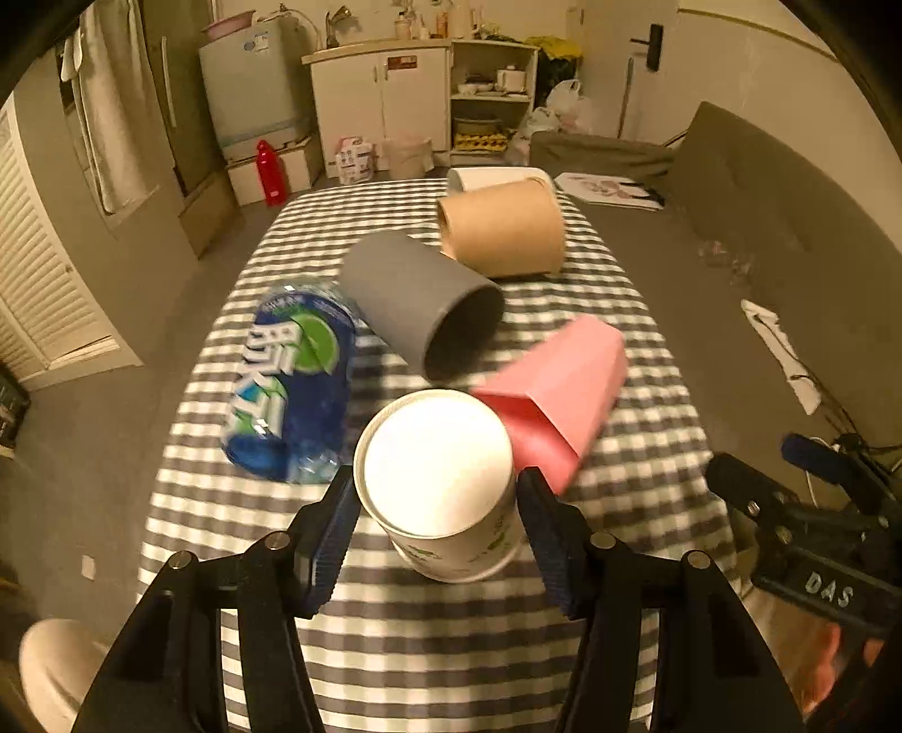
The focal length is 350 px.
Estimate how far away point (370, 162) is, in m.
1.572
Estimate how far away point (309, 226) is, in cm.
36.2
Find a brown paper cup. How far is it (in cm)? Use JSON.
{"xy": [505, 230], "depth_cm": 23.5}
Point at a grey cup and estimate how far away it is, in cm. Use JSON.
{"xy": [437, 311], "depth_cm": 17.6}
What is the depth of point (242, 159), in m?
1.373
